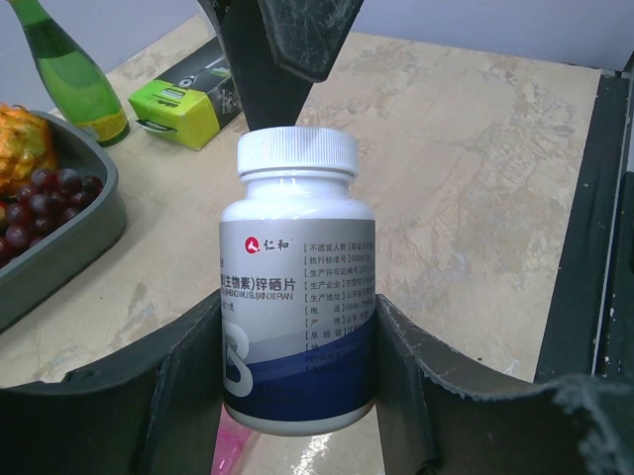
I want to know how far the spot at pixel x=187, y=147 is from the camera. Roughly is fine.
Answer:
The camera is 19in from the spot at pixel x=187, y=147.
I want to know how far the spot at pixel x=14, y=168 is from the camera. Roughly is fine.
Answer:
The camera is 16in from the spot at pixel x=14, y=168.
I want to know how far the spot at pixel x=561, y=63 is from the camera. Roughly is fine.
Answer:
The camera is 21in from the spot at pixel x=561, y=63.
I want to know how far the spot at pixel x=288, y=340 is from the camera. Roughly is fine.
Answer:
The camera is 4in from the spot at pixel x=288, y=340.
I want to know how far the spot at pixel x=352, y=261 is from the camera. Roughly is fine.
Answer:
The camera is 4in from the spot at pixel x=352, y=261.
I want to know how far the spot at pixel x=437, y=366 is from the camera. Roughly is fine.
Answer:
The camera is 3in from the spot at pixel x=437, y=366.
